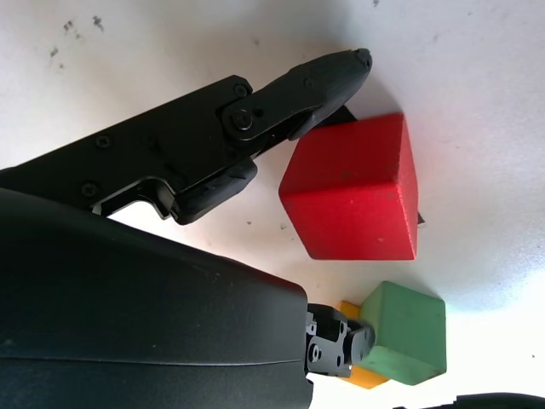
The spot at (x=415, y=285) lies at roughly 22.8 centimetres from the camera.
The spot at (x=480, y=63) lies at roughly 12.5 centimetres from the camera.
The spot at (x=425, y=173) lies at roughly 16.4 centimetres from the camera.
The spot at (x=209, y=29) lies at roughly 14.2 centimetres from the camera.
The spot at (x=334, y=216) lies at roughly 12.9 centimetres from the camera.
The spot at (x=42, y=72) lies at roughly 18.6 centimetres from the camera.
